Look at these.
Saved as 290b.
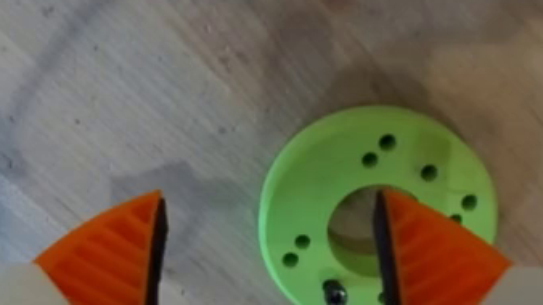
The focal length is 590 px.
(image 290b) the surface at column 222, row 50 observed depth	8.5 inches
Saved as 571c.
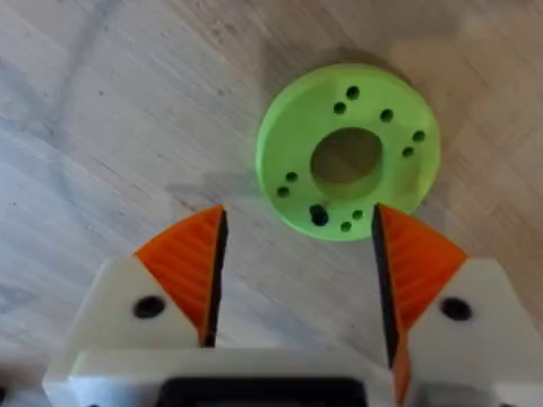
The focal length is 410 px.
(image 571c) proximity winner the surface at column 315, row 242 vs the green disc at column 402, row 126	the green disc at column 402, row 126
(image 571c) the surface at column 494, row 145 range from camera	8.2 inches
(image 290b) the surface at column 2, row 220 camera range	9.3 inches
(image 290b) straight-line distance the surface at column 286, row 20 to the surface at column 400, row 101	2.0 inches
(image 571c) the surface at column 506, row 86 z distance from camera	7.7 inches
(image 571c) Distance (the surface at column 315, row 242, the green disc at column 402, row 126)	3.3 inches
